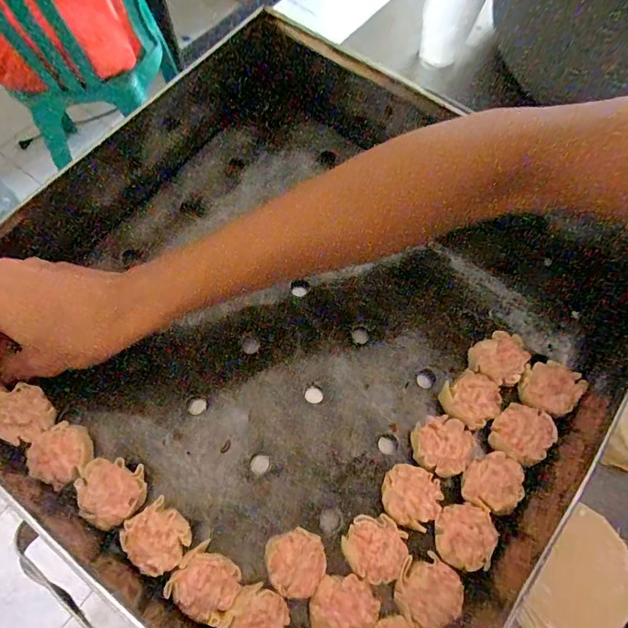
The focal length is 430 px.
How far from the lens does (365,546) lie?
275mm

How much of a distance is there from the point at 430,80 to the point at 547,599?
22.80 inches

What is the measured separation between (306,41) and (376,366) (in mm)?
291

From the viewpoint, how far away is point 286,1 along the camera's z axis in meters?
2.246

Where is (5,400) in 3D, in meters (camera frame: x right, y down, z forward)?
(-0.224, 0.064, 0.306)

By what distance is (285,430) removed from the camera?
33.4cm

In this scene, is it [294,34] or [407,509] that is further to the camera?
[294,34]

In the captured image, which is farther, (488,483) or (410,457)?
(410,457)

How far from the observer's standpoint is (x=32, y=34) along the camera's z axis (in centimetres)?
90.3

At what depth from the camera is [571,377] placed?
32.9cm

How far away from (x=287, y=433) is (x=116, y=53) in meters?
1.090

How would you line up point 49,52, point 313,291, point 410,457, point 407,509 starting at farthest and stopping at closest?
point 49,52
point 313,291
point 410,457
point 407,509

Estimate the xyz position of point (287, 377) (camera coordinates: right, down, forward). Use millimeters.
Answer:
(-22, 55, 353)

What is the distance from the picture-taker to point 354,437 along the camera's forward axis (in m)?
0.333

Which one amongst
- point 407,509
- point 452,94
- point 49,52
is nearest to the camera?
point 407,509

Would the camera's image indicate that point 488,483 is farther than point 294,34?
No

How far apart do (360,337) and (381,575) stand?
18.0 centimetres

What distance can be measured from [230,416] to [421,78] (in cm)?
50.0

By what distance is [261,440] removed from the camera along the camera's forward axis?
329mm

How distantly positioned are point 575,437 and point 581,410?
2.0cm

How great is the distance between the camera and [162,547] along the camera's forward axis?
268 mm

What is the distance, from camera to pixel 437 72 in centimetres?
56.3

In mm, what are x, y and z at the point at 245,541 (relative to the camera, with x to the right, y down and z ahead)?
(-49, 163, 294)
